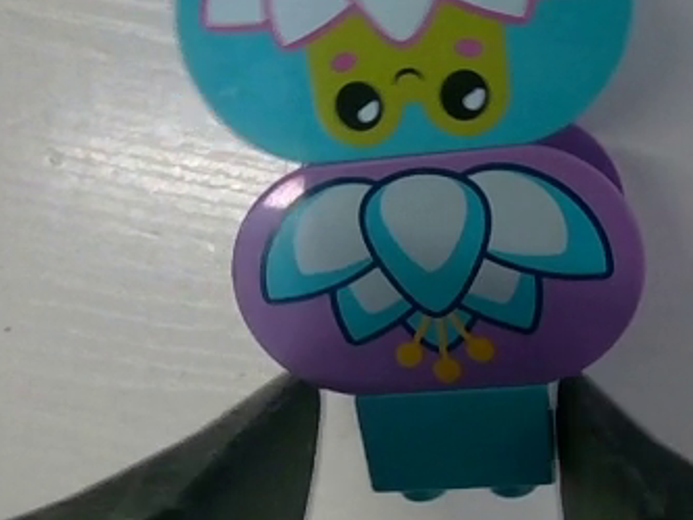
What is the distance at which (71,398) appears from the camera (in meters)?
0.183

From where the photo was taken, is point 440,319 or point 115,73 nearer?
point 440,319

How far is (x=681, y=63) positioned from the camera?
133mm

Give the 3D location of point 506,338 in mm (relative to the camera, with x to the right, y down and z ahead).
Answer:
(24, 12, 119)

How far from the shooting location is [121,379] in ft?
0.585

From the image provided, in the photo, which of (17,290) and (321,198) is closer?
(321,198)

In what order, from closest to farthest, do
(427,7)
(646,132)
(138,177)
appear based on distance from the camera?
1. (427,7)
2. (646,132)
3. (138,177)

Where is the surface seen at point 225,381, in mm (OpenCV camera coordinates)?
(-24, 25, 173)

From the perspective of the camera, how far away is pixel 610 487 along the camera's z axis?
90mm

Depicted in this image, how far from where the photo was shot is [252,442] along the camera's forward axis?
11.0 centimetres

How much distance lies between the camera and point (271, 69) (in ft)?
0.383

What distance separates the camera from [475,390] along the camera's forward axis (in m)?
0.126

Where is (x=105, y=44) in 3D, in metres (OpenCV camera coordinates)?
(-0.042, -0.038, 0.154)

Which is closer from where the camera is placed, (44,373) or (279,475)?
(279,475)

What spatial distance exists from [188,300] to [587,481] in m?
0.093

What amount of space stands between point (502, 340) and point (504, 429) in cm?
1.9

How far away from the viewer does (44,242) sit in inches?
6.73

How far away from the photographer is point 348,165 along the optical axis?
0.119m

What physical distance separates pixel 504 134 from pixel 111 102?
0.079 metres

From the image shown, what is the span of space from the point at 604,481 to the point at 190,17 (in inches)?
3.26

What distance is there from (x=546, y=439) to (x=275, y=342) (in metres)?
0.046

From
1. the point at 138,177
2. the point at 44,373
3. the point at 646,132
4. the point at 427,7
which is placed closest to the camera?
the point at 427,7

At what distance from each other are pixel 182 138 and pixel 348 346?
57mm
